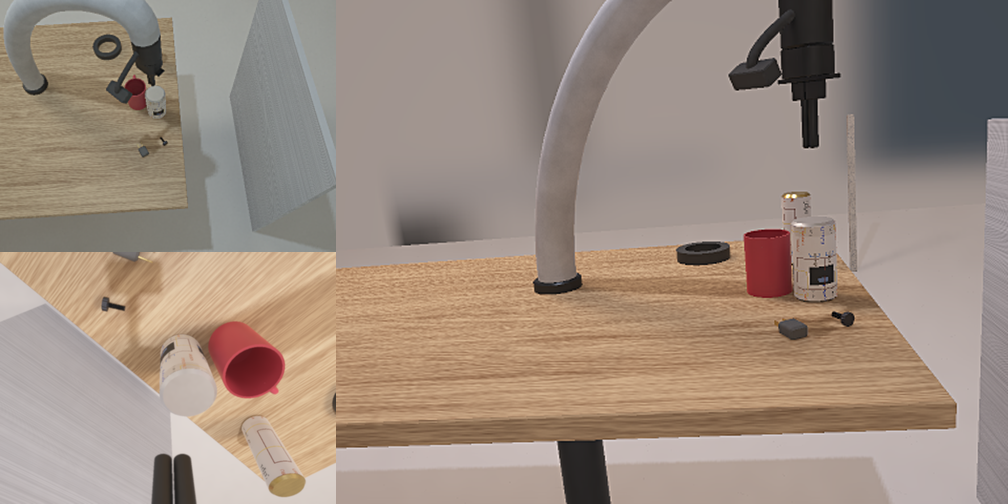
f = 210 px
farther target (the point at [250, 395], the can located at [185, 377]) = The point at [250, 395]
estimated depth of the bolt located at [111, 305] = 296 mm
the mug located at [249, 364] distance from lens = 332 mm
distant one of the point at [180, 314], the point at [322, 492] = The point at [322, 492]
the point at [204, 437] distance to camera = 1408 mm
